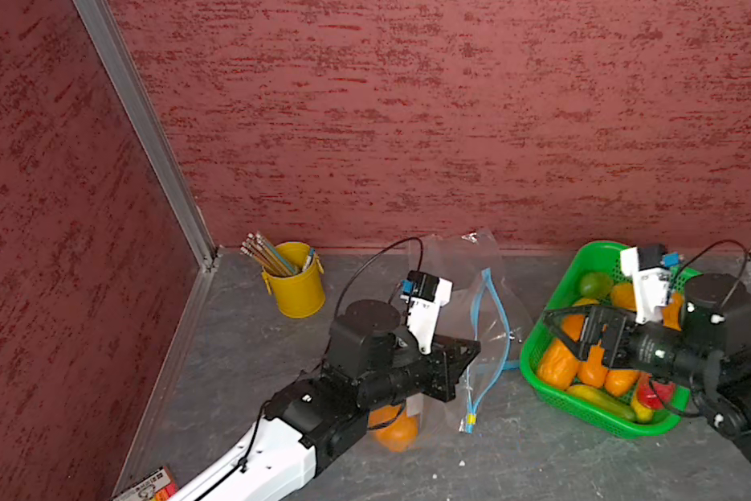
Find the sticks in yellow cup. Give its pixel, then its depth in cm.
(254, 244), 99.8 cm
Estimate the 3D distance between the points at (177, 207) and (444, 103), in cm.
57.3
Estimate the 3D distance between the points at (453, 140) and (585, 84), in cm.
24.3
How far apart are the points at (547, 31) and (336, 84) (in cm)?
35.1
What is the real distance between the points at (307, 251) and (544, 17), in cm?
56.7
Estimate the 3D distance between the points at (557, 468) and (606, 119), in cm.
59.8
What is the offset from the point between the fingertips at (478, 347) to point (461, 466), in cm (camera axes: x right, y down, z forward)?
-2.1, 20.3, 17.6
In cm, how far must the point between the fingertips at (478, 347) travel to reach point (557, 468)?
30.3
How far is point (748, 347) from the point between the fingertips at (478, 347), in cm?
32.2
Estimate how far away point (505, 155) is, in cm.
107.1
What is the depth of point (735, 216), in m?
1.19
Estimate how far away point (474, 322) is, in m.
0.77
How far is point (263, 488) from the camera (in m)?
0.50
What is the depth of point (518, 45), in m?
0.91
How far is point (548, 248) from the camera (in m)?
1.25
